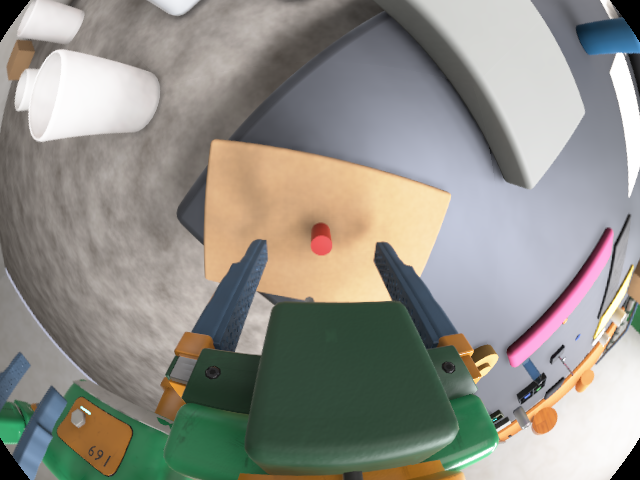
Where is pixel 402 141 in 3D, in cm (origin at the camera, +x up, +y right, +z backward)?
(8.5, 7.2, -17.5)

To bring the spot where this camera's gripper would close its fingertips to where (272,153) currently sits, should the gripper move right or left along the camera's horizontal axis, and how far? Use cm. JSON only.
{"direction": "left", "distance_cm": 3.9}

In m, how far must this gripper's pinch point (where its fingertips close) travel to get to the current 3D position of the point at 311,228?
0.03

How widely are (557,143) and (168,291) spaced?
175.5 centimetres

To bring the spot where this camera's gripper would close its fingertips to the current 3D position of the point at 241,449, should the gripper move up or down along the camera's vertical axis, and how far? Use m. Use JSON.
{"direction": "down", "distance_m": 0.036}

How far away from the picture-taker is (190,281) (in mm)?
1227

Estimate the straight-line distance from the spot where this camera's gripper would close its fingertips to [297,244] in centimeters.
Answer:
3.7

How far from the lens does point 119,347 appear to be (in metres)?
1.59

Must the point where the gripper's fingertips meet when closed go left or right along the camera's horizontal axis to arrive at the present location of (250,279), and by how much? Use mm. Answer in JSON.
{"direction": "left", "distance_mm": 39}

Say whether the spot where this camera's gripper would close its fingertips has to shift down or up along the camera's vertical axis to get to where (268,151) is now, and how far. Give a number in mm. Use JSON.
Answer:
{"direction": "up", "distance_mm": 78}

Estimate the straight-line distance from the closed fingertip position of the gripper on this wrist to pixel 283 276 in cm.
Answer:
6.2

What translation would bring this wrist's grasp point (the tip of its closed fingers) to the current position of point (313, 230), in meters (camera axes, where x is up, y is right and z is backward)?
(0.016, -0.006, -0.013)

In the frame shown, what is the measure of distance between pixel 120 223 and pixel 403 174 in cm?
162.2

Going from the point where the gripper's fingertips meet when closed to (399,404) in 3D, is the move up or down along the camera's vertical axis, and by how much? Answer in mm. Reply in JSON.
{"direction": "down", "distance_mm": 16}

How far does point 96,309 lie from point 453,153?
273.9 cm

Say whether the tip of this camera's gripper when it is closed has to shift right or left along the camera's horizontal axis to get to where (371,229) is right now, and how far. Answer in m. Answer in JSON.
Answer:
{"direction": "right", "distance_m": 0.044}

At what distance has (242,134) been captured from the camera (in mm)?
172

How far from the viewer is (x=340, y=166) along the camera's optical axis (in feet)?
0.57

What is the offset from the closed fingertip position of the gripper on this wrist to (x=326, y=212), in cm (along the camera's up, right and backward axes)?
(3.1, 0.4, -1.9)

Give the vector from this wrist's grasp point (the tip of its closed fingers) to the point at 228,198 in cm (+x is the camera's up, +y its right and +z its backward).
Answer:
(4.3, -7.9, -1.2)
